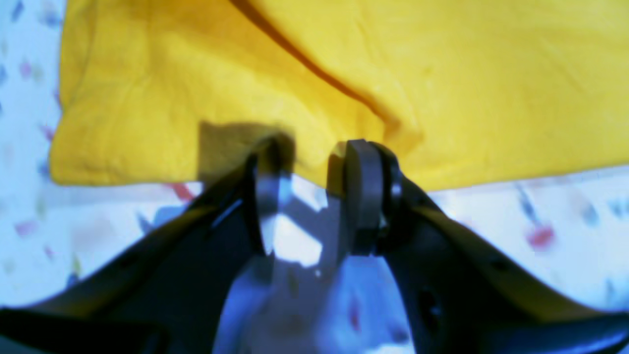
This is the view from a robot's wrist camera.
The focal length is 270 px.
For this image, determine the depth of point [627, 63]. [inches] Its depth is about 4.8in.
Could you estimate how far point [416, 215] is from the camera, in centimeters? It's roughly 8.0cm from the lens.
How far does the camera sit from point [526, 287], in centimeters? The depth is 5.2cm.
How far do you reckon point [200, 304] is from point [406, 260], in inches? I'd say 2.4in.
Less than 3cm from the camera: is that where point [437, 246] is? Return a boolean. False
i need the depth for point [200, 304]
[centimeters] The depth is 7.2cm.
